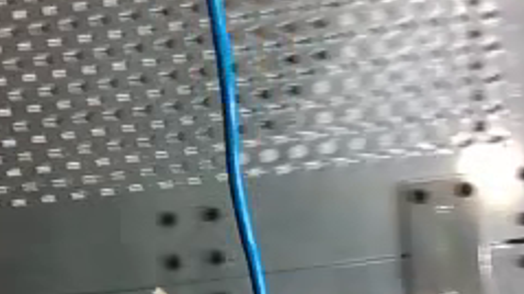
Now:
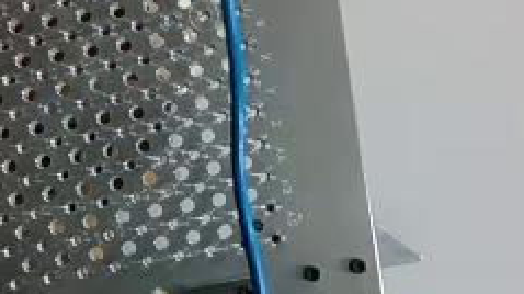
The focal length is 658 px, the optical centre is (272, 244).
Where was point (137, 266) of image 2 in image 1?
[368, 159]
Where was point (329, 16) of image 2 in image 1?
out of view
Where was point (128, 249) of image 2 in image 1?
[361, 143]
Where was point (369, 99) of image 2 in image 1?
out of view
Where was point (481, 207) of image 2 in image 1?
out of view
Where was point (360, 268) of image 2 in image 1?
out of view
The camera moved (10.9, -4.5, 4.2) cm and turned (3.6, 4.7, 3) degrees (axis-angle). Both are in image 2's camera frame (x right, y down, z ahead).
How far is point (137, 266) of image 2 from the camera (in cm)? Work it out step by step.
Same point in image 1: (368, 159)
Lens distortion: small
Without the rotation = (368, 159) rotated by (-3.6, -4.7, -3) degrees = (310, 198)
Parallax in x = 310 - 137 = 173 px
Pixels from centre = 310 - 272 = 38 px
Depth = (focal length * move right - pixels from centre * move ahead) / parallax = (658 * 10.9 - 38 * 4.2) / 173 = (7172.2 - 159.6) / 173 = 7012.6 / 173 = 40.5 cm
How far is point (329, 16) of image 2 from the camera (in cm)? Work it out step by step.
Same point in image 1: out of view, so can't triangulate
Depth by eye ~ 40.3 cm
